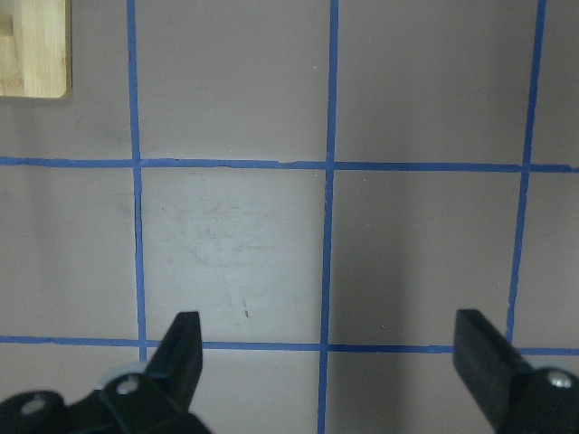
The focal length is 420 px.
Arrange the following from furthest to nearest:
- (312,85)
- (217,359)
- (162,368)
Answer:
(217,359) > (312,85) > (162,368)

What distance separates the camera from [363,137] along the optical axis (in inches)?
19.85

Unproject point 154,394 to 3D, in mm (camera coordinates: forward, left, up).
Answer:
(92, 31, -39)

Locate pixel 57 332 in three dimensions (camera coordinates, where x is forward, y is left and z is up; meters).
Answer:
(0.530, 0.299, -0.148)

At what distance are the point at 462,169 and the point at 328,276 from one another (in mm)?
209

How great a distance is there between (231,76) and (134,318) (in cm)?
32.3

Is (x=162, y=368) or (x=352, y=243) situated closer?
(x=162, y=368)

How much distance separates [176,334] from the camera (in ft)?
0.402

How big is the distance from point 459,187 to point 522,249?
0.113m

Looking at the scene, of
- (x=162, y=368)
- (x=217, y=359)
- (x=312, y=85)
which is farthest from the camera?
(x=217, y=359)

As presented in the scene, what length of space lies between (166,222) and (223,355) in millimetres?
183

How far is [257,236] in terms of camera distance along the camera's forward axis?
1.698 feet

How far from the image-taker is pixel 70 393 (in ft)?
1.761

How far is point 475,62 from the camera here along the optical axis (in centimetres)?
49.5

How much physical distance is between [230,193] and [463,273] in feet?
1.005

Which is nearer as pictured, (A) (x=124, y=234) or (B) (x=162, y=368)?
(B) (x=162, y=368)

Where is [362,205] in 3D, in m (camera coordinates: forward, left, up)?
(0.513, -0.084, 0.013)

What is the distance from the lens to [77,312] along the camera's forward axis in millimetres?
527

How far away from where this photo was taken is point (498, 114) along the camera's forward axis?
503 mm

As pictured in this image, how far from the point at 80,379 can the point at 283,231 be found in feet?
1.064

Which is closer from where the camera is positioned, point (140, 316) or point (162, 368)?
point (162, 368)

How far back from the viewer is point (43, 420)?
8.6 centimetres

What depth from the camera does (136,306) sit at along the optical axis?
52.6 centimetres
